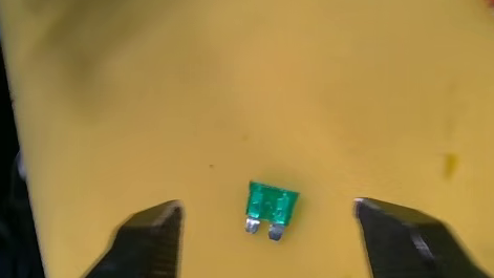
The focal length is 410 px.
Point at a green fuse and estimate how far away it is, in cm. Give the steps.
Location: (270, 202)
Endpoints: (247, 206), (291, 217)
Apparent span = √((291 − 247)² + (217 − 206)²) = 45 px
Actual span ≈ 1.7 cm
Depth = focal length × actual span / apparent span = 410 × 1.7 / 45 = 15.5 cm
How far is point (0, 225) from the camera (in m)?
0.301
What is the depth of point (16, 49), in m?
0.255
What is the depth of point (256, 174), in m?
0.159
